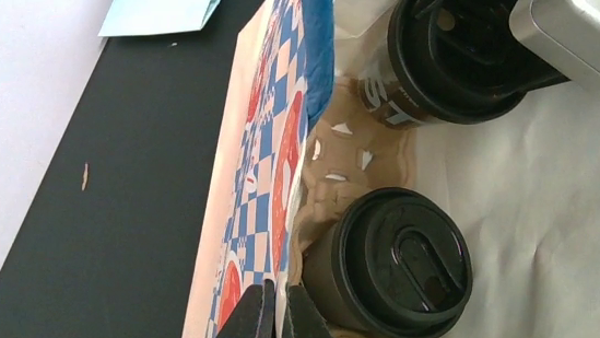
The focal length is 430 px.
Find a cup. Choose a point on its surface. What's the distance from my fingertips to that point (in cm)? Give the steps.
Where the fingertips would meet: at (275, 306), depth ~ 9.6 cm
Cup: at (387, 275), depth ~ 23.1 cm
Forward = object depth - fingertip depth = 23.1 - 9.6 = 13.5 cm
Right of the fingertips ~ 6.1 cm
Down from the fingertips ~ 3.0 cm
Total distance = sqrt(forward**2 + right**2 + down**2) = sqrt(13.5**2 + 6.1**2 + 3.0**2) = 15.1 cm
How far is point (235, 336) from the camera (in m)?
0.067
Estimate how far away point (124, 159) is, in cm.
55.5
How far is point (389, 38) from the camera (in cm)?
24.1
